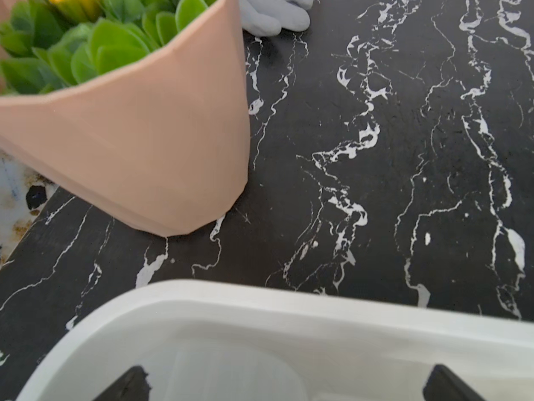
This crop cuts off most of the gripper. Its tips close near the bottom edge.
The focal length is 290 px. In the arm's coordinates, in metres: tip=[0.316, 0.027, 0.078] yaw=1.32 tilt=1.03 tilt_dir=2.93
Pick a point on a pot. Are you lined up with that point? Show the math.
Pot: at (112, 147)
Spot straight below the gripper: (298, 392)
Gap right in the picture ≈ -0.069 m
Gap up in the picture ≈ 0.074 m
Picture right, in the arm's axes = (cos(yaw), sin(yaw)) = (cos(1.32), sin(1.32)) = (0.248, 0.969)
Picture up, in the arm's axes = (-sin(yaw), cos(yaw)) = (-0.969, 0.248)
Move = gap right × picture right + gap up × picture up = -0.069 × (0.248, 0.969) + 0.074 × (-0.969, 0.248) = (-0.089, -0.049) m
New position = tip + move = (0.316, 0.027) + (-0.089, -0.049) = (0.227, -0.022) m
Length of the move = √((-0.089)² + (-0.049)²) = 0.102 m
Lined up (within 0.02 m)? 0.102 ≥ 0.02, so no
